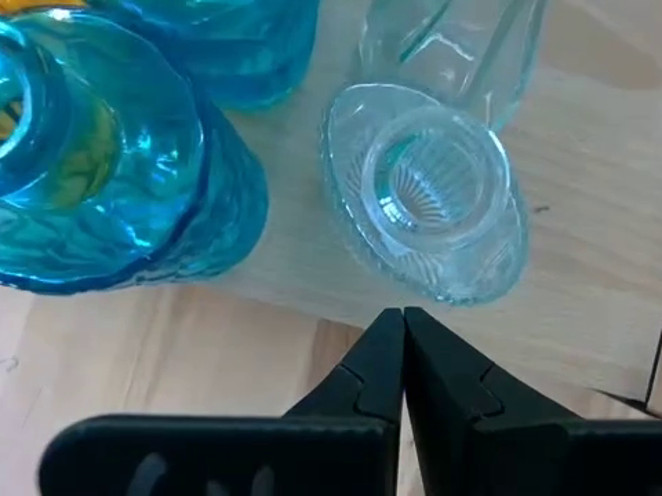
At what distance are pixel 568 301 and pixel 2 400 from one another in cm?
26.5

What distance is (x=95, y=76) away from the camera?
0.283 ft

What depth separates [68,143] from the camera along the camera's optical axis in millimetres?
81

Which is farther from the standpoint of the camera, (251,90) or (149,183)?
(251,90)

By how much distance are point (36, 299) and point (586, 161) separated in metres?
0.262

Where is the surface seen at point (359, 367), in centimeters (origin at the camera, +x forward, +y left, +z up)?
(7.3, -0.5, -1.9)

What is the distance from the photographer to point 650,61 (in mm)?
181

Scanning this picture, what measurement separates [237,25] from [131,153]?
0.046 metres

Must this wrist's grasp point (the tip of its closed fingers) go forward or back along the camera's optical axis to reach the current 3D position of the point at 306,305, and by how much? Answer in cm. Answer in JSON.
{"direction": "forward", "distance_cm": 7.2}

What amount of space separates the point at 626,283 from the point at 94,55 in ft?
0.648

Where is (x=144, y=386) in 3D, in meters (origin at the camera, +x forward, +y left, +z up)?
(0.224, 0.090, -0.068)

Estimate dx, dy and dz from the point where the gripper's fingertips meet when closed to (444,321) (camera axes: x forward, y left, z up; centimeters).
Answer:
(7.0, -2.8, -1.0)

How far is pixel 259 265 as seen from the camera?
0.181 meters

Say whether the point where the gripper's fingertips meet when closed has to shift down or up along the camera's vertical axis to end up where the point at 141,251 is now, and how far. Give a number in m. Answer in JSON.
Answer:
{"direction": "up", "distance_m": 0.019}

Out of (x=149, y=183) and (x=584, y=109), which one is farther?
(x=584, y=109)

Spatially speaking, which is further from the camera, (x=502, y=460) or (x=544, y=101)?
(x=544, y=101)

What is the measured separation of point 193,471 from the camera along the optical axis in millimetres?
36

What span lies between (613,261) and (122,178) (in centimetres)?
18.2

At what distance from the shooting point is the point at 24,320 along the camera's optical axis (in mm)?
226

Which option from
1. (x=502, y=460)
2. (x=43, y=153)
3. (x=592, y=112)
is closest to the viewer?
(x=502, y=460)

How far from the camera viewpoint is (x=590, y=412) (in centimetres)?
21.9

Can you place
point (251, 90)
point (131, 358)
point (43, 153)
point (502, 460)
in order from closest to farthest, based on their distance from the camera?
1. point (502, 460)
2. point (43, 153)
3. point (251, 90)
4. point (131, 358)

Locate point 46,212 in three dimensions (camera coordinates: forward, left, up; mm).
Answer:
(87, 53, 7)

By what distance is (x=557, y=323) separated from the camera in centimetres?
17.7

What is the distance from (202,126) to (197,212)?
0.019 metres

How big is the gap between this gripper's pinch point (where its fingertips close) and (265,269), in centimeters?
8.6

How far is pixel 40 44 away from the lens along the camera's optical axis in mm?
82
